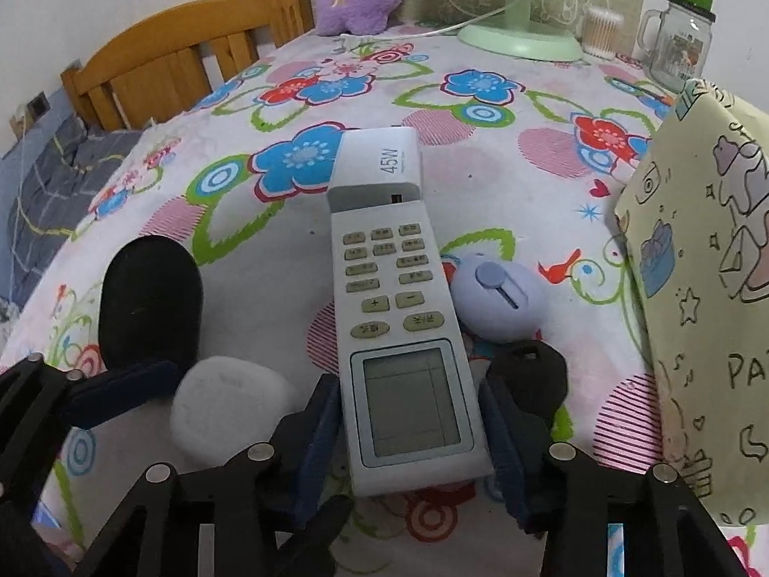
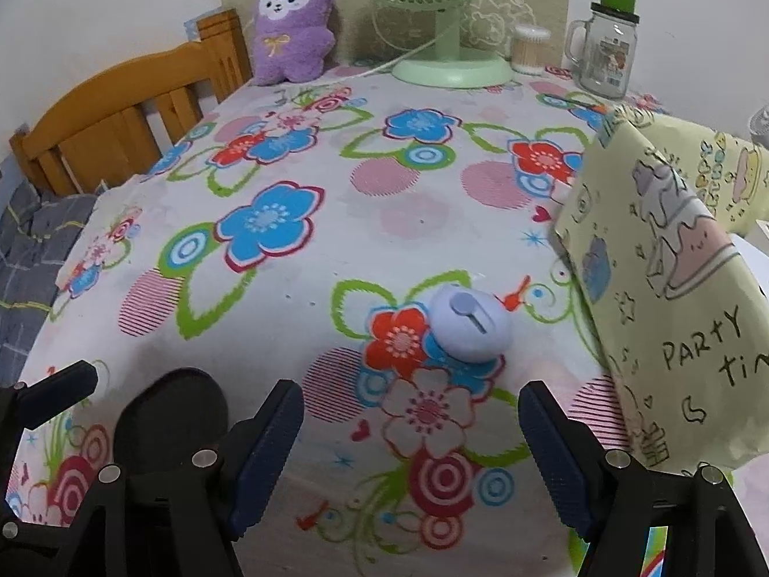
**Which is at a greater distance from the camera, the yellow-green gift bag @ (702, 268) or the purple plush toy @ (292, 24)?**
the purple plush toy

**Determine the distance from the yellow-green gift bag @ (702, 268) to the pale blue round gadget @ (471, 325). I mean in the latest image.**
4 inches

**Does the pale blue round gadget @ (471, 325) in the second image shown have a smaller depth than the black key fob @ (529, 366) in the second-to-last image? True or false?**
false

